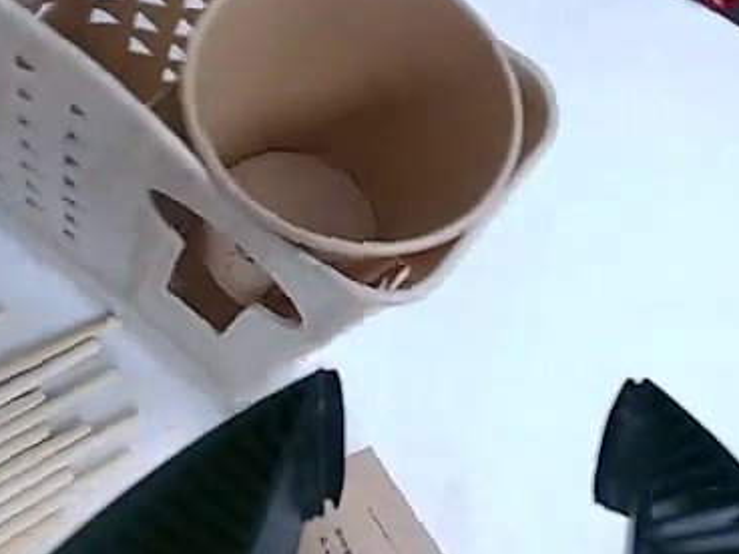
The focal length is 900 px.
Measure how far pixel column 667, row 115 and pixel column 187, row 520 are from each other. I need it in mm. They're about 344 millimetres apart.
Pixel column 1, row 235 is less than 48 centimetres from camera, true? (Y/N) Y
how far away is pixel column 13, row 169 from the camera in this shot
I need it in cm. That's 27.9 centimetres.
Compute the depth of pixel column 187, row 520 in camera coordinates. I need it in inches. I'd say 4.0 inches.
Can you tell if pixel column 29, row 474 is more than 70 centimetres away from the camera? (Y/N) N
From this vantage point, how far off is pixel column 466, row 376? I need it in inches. The depth is 13.7 inches.
